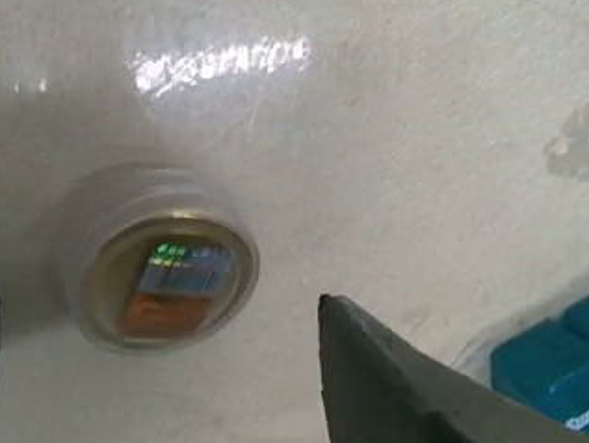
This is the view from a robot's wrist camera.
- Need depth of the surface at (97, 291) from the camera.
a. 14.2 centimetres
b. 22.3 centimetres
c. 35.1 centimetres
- a
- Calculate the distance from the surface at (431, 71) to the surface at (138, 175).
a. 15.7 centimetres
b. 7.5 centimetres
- b
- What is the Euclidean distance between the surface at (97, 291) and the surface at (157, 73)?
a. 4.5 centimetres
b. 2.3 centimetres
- a
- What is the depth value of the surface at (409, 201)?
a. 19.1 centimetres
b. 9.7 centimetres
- a
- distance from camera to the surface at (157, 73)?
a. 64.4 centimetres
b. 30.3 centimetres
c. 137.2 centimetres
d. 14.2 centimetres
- d
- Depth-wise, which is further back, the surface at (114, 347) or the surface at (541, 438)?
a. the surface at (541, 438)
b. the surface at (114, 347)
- b
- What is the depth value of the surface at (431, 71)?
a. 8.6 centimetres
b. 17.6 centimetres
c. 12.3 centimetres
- b
